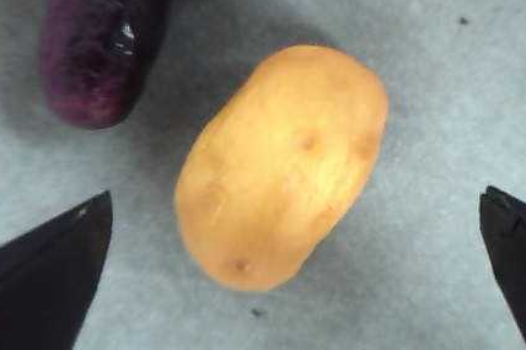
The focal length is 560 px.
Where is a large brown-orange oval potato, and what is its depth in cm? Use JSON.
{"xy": [278, 167], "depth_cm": 18.2}
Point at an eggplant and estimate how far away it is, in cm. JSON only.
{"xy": [103, 30], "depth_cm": 20.4}
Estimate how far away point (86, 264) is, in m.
0.116
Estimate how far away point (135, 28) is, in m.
0.208
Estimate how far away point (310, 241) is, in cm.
18.9
